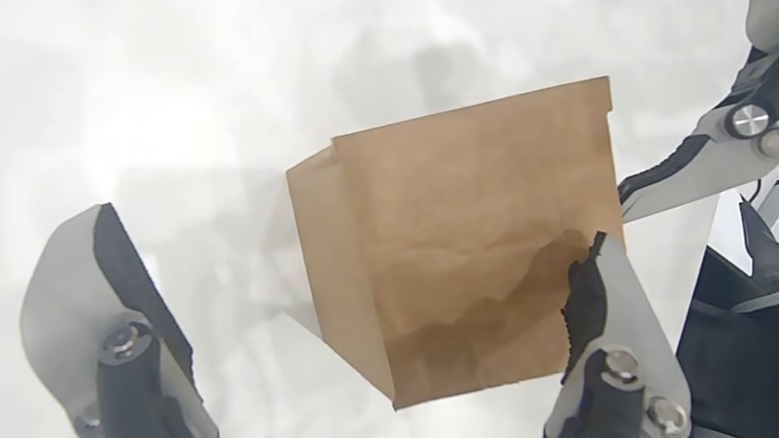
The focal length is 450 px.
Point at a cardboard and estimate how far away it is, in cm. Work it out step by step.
Location: (443, 231)
Opposite edges: (443, 113), (505, 384)
Span in the image = sqrt((505 - 443)**2 + (384 - 113)**2) = 278 px
True span ~ 8.1 cm
Distance from the camera = focal length * true span / span in the image = 450 * 8.1 / 278 = 13.1 cm
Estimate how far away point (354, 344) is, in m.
0.15
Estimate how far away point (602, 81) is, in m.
0.13
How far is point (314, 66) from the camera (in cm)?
20.3
